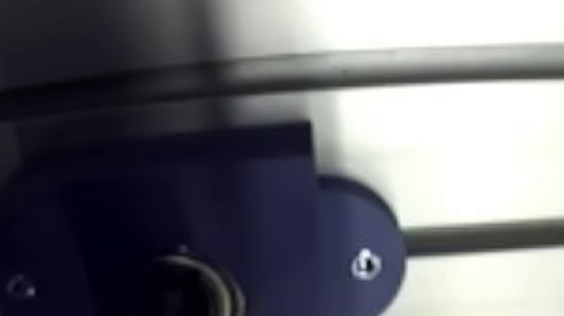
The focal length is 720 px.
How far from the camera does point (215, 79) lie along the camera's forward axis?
0.607 ft

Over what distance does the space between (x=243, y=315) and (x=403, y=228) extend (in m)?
0.051

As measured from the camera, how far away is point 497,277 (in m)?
0.200

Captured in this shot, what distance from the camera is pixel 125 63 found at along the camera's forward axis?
17.8cm

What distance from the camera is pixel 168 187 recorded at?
6.46 inches

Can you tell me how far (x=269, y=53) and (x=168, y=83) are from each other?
2.8cm

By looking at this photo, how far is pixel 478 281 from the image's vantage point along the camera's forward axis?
0.658 feet

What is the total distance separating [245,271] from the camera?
0.561ft

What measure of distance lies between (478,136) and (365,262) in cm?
4.5

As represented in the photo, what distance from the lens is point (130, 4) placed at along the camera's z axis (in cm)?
17.3

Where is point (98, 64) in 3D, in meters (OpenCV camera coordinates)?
(-0.046, -0.024, 0.178)

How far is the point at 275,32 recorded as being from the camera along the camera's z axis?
0.575ft

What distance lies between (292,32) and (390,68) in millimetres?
28

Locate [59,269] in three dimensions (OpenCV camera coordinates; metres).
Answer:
(-0.055, 0.027, 0.172)

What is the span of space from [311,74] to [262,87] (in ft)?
0.042

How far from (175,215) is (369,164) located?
0.175 ft

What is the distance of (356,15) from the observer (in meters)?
0.173

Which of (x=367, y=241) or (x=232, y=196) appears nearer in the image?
(x=232, y=196)

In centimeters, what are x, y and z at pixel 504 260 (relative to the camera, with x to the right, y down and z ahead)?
(6.4, 2.8, 19.8)

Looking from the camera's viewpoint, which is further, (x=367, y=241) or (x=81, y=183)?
(x=367, y=241)
